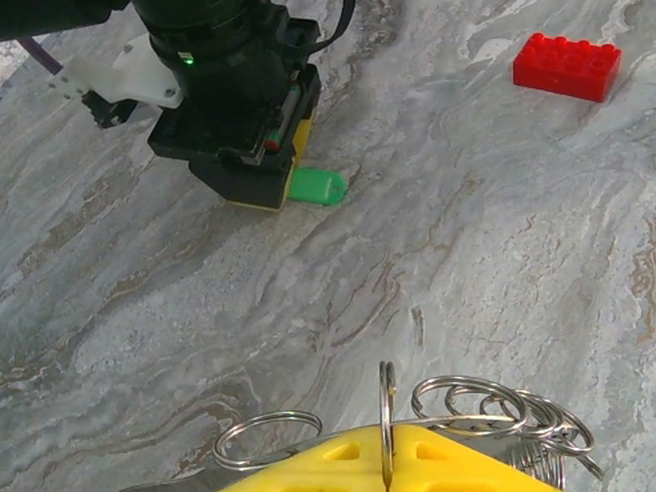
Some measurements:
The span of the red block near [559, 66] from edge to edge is 1.3 in.
